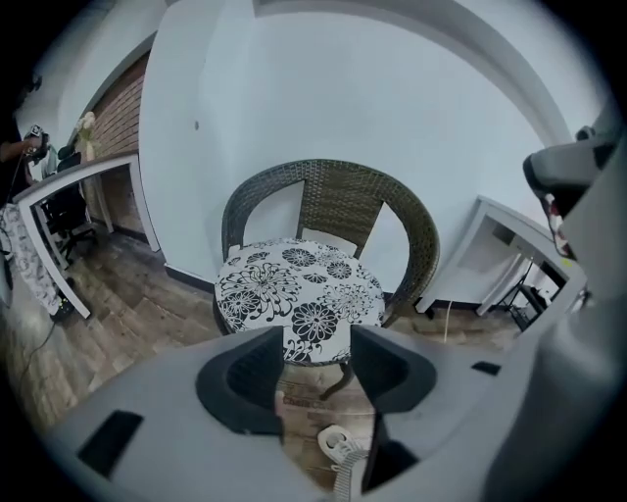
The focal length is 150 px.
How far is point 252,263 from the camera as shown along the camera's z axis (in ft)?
1.08

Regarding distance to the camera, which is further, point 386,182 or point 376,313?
point 386,182

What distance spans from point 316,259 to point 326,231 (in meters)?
0.14

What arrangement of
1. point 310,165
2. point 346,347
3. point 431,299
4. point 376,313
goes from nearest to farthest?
point 346,347 → point 376,313 → point 310,165 → point 431,299

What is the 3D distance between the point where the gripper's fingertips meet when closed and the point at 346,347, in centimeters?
15.1

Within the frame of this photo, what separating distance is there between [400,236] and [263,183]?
23.63 inches

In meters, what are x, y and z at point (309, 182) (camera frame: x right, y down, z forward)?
(-0.022, -0.241, 0.490)

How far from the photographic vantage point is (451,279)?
684 mm

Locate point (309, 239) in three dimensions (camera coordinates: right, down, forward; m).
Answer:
(-0.025, -0.045, 0.568)

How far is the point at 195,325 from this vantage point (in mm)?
522

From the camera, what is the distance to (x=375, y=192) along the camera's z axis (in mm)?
443

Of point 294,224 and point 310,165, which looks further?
point 294,224

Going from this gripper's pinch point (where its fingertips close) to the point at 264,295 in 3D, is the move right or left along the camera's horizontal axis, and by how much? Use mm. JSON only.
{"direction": "left", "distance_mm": 103}

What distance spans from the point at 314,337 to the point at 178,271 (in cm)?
86.8

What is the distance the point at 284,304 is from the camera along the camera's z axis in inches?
10.02

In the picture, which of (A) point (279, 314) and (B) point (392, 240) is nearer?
(A) point (279, 314)

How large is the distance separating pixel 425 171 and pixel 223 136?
77.7cm

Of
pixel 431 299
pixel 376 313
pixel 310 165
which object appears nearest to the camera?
pixel 376 313

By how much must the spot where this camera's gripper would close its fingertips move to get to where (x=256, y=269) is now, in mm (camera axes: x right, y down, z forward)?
(-140, -14, 204)

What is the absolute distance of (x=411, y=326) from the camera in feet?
2.39

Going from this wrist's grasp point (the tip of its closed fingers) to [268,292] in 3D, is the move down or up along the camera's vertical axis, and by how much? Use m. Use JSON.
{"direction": "down", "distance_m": 0.025}

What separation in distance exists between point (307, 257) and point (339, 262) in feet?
0.34

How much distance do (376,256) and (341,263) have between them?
317 mm

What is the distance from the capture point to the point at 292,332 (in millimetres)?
216

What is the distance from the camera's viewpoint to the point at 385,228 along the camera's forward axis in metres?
0.61

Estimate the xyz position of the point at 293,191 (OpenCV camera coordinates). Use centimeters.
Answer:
(-8.0, -21.9, 51.5)

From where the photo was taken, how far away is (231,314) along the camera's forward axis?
22.2cm
